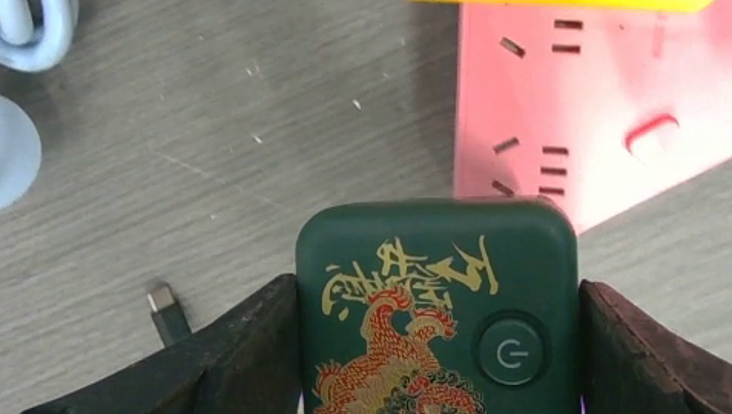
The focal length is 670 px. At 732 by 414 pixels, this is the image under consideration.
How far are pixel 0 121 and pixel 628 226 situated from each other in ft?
0.659

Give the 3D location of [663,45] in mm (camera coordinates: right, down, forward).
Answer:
(77, -42, 163)

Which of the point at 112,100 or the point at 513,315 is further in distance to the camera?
the point at 112,100

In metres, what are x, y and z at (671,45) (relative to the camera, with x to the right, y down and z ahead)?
(0.079, -0.042, 0.163)

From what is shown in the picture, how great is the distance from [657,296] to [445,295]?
0.155 meters

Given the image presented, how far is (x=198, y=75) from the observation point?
21.5 centimetres

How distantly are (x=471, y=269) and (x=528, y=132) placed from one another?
0.070m

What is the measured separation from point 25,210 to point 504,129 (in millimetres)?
163

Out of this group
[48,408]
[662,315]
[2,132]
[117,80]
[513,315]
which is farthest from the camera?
[662,315]

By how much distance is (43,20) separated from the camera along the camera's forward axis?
19.3 centimetres

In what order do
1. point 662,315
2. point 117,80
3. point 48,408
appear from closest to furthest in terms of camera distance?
point 48,408
point 117,80
point 662,315

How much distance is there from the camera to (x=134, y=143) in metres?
0.225

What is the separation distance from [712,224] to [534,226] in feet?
0.471

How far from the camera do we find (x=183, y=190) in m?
0.232

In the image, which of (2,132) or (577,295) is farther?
(2,132)

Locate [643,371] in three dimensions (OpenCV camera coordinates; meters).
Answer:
(0.039, 0.023, 0.089)

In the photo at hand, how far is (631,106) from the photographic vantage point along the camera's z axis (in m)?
0.171

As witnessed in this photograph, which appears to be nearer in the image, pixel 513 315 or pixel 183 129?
pixel 513 315

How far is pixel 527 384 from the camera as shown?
0.397ft

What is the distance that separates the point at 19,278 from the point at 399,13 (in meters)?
0.163

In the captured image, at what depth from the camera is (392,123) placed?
0.715 feet

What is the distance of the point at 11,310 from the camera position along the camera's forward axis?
0.836 ft

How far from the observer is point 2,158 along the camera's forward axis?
0.644 feet
